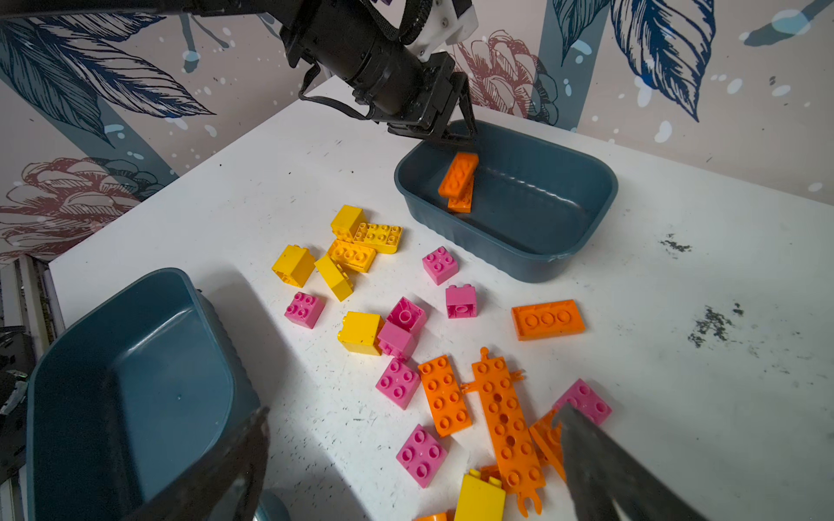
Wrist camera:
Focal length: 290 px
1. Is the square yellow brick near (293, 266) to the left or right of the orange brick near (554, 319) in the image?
left
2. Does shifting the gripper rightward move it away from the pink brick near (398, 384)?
yes
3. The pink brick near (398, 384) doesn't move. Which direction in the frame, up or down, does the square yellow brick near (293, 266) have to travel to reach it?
down
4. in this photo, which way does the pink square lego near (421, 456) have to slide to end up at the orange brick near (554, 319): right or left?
right
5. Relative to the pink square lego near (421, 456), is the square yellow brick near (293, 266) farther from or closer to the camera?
farther
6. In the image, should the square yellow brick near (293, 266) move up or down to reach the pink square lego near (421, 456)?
down
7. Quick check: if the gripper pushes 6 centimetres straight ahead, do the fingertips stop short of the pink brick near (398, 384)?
yes
